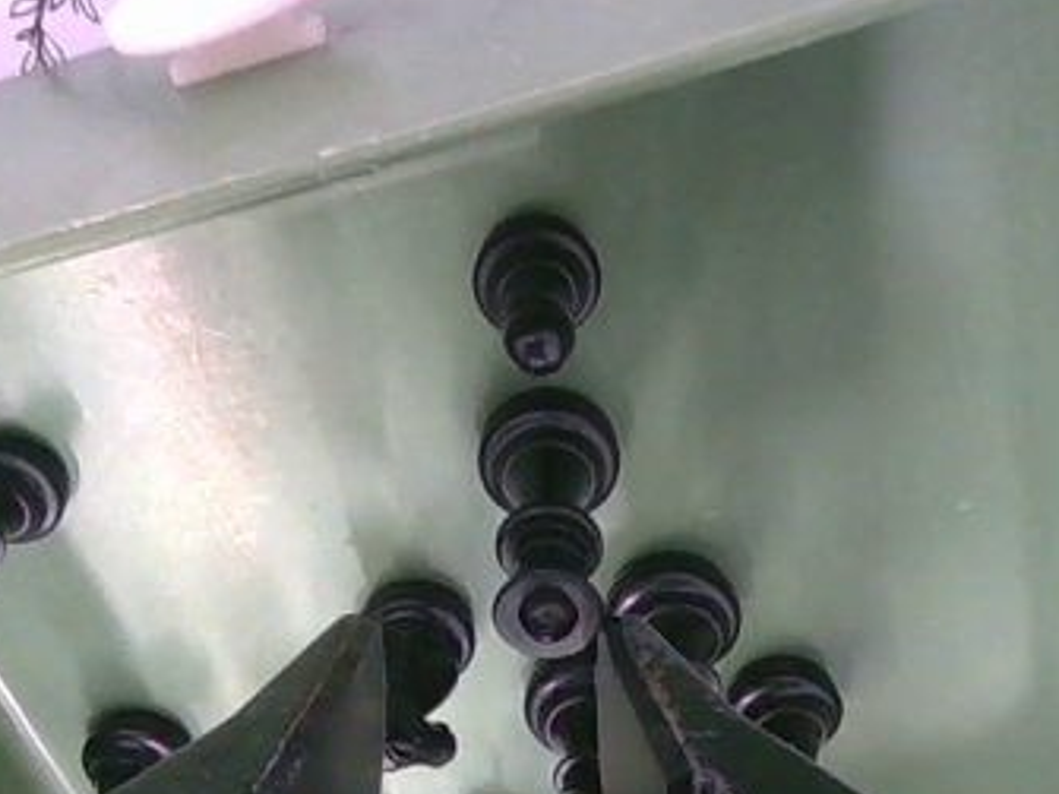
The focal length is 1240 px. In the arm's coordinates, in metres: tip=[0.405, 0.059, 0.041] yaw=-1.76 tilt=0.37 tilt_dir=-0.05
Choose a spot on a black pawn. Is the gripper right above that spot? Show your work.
Black pawn: at (11, 482)
Where the gripper would land: (495, 525)
Error right in the image ≈ -0.065 m
Error up in the image ≈ 0.010 m
Image right, in the arm's axes = (cos(yaw), sin(yaw)) = (cos(-1.76), sin(-1.76)) = (-0.188, -0.982)
Image up, in the arm's axes = (-sin(yaw), cos(yaw)) = (0.982, -0.188)
Move = error right × image right + error up × image up = -0.065 × (-0.188, -0.982) + 0.010 × (0.982, -0.188) = (0.022, 0.062) m
New position = tip + move = (0.405, 0.059) + (0.022, 0.062) = (0.427, 0.121) m
Distance to move = √(0.022² + 0.062²) = 0.066 m
Lined up (within 0.02 m)? 0.066 ≥ 0.02, so no
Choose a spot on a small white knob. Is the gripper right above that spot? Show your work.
Small white knob: at (213, 4)
Where the gripper would land: (495, 525)
Error right in the image ≈ -0.020 m
Error up in the image ≈ 0.076 m
Image right, in the arm's axes = (cos(yaw), sin(yaw)) = (cos(-1.76), sin(-1.76)) = (-0.188, -0.982)
Image up, in the arm's axes = (-sin(yaw), cos(yaw)) = (0.982, -0.188)
Move = error right × image right + error up × image up = -0.020 × (-0.188, -0.982) + 0.076 × (0.982, -0.188) = (0.078, 0.005) m
New position = tip + move = (0.405, 0.059) + (0.078, 0.005) = (0.483, 0.064) m
Distance to move = √(0.078² + 0.005²) = 0.078 m
Lined up (within 0.02 m)? 0.078 ≥ 0.02, so no
